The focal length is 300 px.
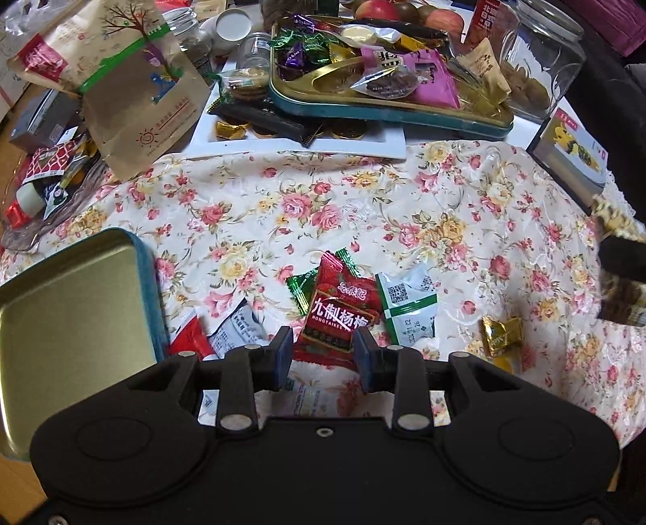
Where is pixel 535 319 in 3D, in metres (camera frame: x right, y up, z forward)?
(0.199, -0.054, 0.233)

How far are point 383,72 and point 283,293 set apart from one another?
0.702 ft

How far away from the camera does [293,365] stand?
0.222 meters

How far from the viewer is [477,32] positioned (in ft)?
1.112

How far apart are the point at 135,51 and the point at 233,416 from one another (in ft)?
1.123

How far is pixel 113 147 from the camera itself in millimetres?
242

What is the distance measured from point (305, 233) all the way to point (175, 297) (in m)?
0.129

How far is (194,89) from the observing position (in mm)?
285

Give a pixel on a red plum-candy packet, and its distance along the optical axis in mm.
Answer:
(341, 311), 207 mm

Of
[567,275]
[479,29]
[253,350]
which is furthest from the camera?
[479,29]

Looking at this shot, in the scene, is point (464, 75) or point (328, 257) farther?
point (464, 75)

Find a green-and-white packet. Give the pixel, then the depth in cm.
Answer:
[408,307], 20.5 cm

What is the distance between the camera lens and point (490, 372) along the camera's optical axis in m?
0.079

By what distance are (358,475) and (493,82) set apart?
1.340 feet

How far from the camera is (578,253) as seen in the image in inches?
10.25

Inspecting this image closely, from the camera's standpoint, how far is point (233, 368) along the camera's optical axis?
0.274 feet

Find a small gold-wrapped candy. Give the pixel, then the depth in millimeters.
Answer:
(501,331), 224 millimeters

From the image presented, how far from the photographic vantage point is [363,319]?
0.206 m

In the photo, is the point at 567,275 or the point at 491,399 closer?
the point at 491,399

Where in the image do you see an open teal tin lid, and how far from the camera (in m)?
(73, 323), 0.219 m

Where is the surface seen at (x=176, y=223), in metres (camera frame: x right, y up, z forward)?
(-0.145, 0.039, 0.265)
